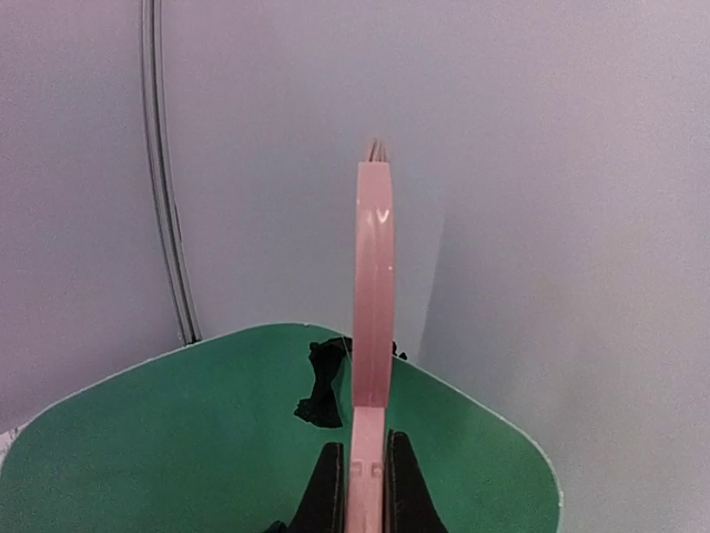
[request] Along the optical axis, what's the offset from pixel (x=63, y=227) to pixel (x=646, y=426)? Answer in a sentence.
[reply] My estimate is -12.5 inches.
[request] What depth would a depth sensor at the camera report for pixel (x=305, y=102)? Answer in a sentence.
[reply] The depth is 12.7 inches.
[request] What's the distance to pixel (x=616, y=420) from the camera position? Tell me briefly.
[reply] Estimated at 7.7 inches.
